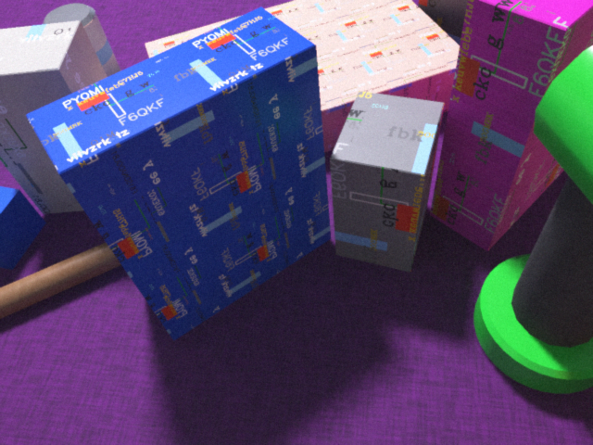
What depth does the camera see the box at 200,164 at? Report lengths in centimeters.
30.9 cm.
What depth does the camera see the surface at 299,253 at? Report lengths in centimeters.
44.6 cm.
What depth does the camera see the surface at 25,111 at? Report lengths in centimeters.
41.3 cm.
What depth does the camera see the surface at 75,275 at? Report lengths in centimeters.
44.2 cm.
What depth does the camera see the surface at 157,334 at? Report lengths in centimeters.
42.1 cm.
